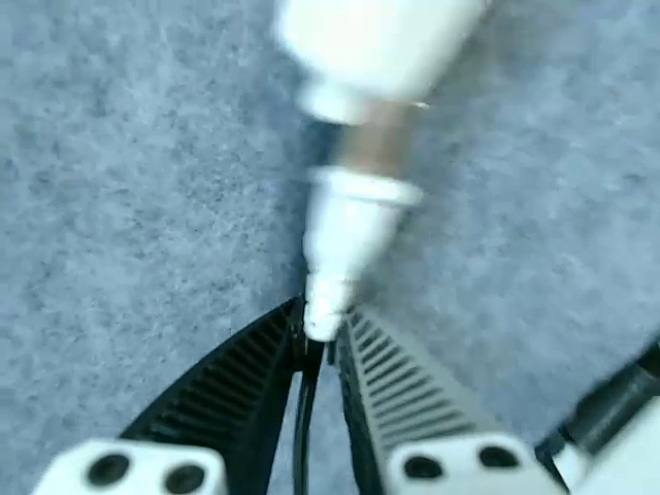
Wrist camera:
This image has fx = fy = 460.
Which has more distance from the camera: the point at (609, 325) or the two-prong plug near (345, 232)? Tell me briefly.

The point at (609, 325) is further.

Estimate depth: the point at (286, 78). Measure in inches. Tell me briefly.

Roughly 4.1 in from the viewpoint.

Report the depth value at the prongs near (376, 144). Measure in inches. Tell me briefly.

I'd say 3.7 in.

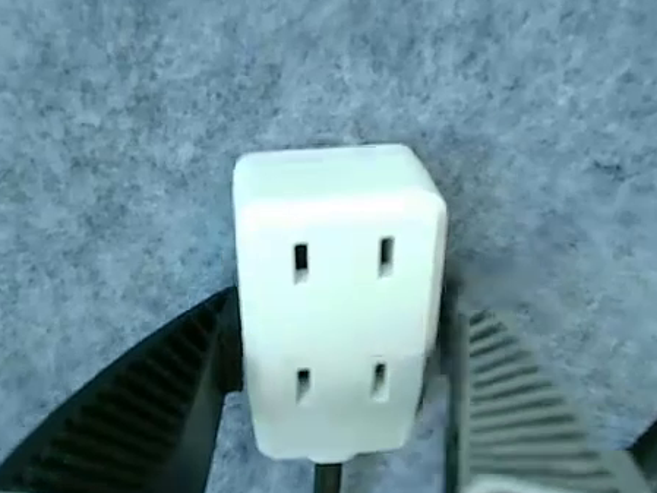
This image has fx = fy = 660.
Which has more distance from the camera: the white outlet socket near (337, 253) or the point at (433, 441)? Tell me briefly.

The point at (433, 441) is further.

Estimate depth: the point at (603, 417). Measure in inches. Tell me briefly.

Roughly 5.7 in from the viewpoint.

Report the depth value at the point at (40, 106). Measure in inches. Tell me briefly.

I'd say 3.7 in.

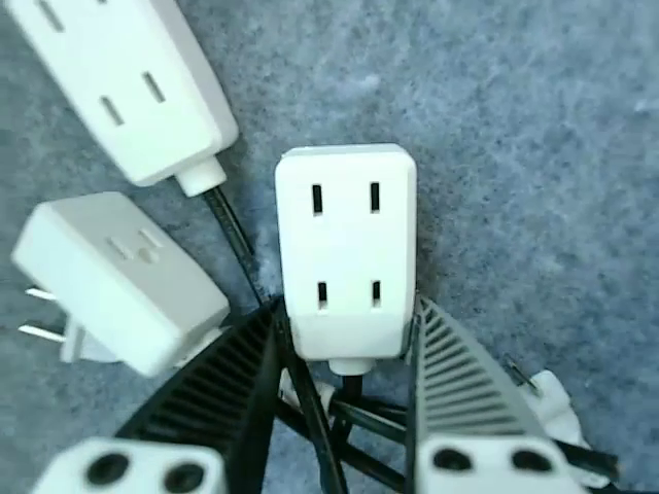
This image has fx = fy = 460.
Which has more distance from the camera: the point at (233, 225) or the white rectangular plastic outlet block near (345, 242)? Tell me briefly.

The point at (233, 225) is further.

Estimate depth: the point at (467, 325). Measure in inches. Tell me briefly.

Roughly 5.5 in from the viewpoint.

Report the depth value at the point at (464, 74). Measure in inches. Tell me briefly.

I'd say 4.5 in.

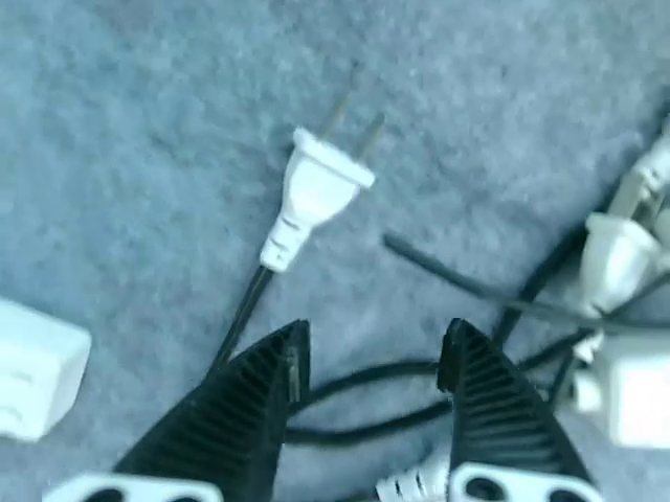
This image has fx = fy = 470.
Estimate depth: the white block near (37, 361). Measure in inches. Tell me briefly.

Roughly 5.3 in from the viewpoint.

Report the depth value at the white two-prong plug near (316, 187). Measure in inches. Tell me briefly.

I'd say 5.4 in.

